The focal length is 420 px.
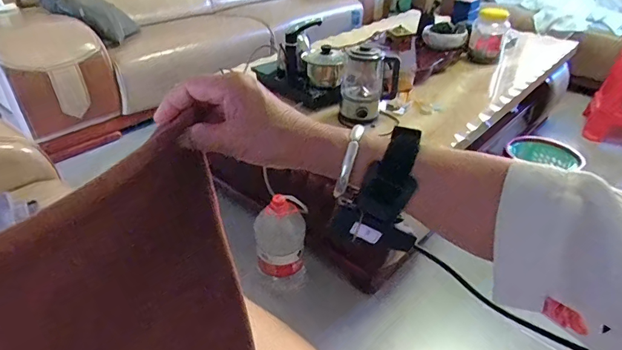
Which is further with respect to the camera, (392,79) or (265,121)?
(392,79)

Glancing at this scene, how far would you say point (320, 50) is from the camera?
4.888 feet

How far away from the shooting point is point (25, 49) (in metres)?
1.795

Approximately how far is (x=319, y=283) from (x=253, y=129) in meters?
1.122

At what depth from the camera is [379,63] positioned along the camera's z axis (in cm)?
134.9

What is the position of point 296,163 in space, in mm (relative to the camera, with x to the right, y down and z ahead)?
(-11, -9, 315)

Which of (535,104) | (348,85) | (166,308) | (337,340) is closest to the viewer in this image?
(166,308)

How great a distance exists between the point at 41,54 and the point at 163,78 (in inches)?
22.41

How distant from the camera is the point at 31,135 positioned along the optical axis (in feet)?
6.247

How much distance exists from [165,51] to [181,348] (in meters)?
2.182

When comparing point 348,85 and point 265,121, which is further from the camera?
point 348,85

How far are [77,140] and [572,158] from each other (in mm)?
2319

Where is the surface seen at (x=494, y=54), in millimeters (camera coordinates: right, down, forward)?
(926, -606, 2095)

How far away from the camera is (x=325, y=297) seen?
1362mm

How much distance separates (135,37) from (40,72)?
70.0 centimetres

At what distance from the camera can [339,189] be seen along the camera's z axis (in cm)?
31.9

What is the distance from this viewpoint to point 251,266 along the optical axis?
143.0cm

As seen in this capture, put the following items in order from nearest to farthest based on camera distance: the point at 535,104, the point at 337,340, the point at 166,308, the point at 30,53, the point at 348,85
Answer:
the point at 166,308 < the point at 337,340 < the point at 348,85 < the point at 30,53 < the point at 535,104

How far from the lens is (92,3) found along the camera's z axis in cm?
213.2

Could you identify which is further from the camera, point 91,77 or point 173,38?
point 173,38

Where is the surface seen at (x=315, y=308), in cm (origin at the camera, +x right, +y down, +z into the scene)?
(1.5, 44.5, 138.5)

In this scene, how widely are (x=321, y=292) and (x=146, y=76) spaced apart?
5.249ft

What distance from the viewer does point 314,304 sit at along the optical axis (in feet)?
4.534
